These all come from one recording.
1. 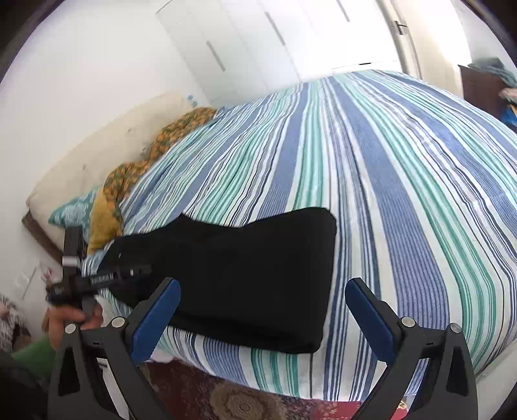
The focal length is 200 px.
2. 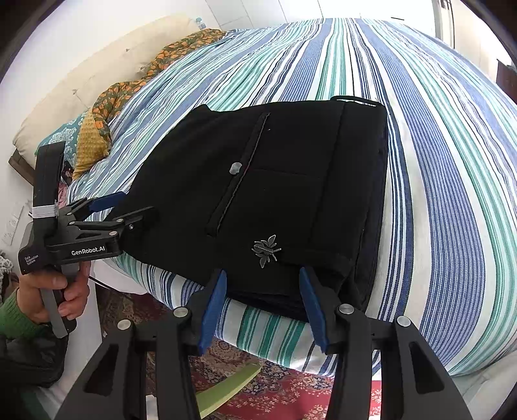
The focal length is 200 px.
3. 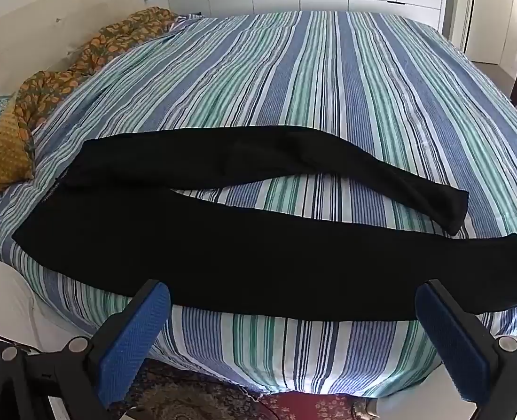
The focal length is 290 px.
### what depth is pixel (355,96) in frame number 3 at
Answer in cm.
Its depth is about 64.5 cm.

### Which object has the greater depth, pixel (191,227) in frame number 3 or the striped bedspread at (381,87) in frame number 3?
The striped bedspread at (381,87) in frame number 3, by depth.

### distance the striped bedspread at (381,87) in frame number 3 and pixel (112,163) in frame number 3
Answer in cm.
The distance is about 69.0 cm.

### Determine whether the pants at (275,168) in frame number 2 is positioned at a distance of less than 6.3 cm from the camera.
no

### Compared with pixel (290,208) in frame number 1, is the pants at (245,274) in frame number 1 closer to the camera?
yes

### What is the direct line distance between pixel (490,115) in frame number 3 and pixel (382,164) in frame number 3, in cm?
roughly 45.2 cm

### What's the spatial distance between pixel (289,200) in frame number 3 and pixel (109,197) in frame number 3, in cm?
Best guess: 34.7 cm.

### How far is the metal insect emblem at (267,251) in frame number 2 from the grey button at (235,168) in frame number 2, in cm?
About 7.3 cm, straight-line.

